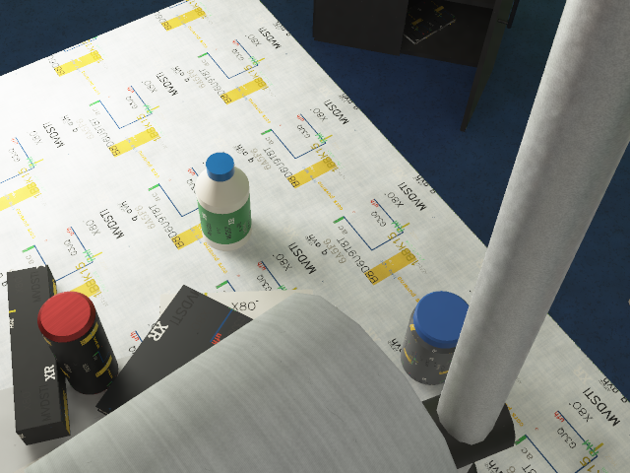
Ranking the can at x=78, y=342 and the spot at pixel x=219, y=344 by depth, the farther comes out as the can at x=78, y=342.
Comparing the spot at pixel x=343, y=466 and the bottle at x=223, y=203, the smaller distance from the camera belongs to the spot at pixel x=343, y=466.
The vector from the can at x=78, y=342 to the bottle at x=223, y=203 has a length of 220mm.
Between the spot at pixel x=608, y=337 and the jar at x=433, y=336, the greater distance from the camera belongs to the spot at pixel x=608, y=337.
